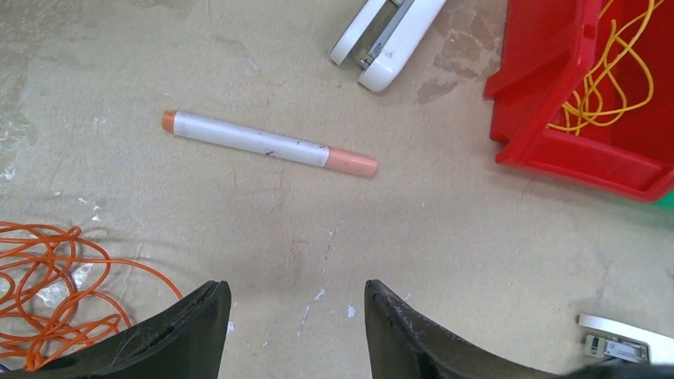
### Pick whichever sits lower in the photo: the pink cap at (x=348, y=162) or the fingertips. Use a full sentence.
The fingertips are lower in the photo.

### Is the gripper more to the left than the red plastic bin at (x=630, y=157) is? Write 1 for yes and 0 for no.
1

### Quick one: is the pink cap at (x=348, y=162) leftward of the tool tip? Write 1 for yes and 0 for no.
0

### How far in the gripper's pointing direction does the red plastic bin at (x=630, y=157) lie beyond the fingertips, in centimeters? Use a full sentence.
The forward offset of the red plastic bin at (x=630, y=157) from the gripper's fingertips along the gripper's axis is 10.7 cm.

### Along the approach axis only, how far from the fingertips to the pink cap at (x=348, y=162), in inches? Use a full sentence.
Along where the gripper points, the separation between its tips and the pink cap at (x=348, y=162) is 3.9 in.

